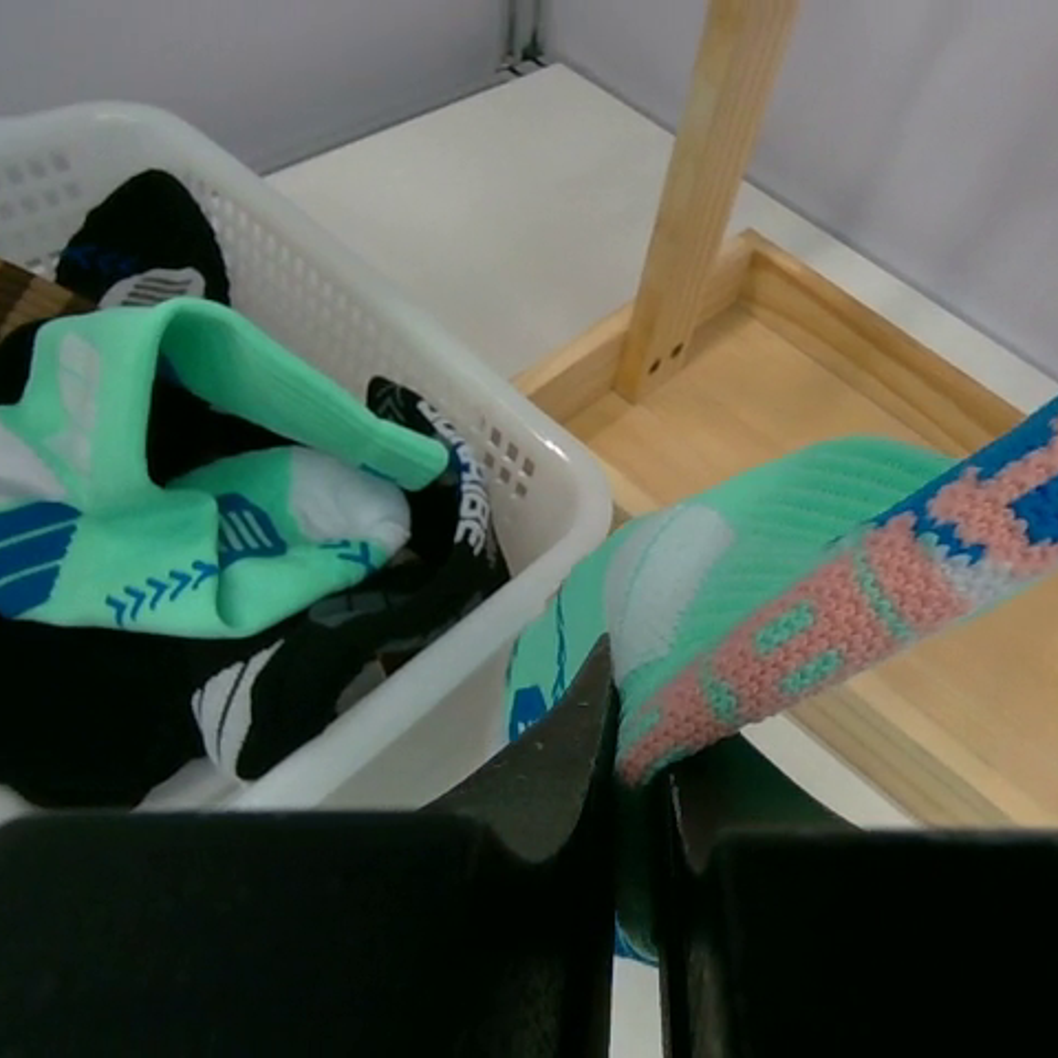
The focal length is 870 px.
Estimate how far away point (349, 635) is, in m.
0.279
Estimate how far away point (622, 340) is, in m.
0.485
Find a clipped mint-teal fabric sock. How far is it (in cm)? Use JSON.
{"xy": [69, 534], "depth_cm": 31.8}
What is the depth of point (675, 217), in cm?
41.3
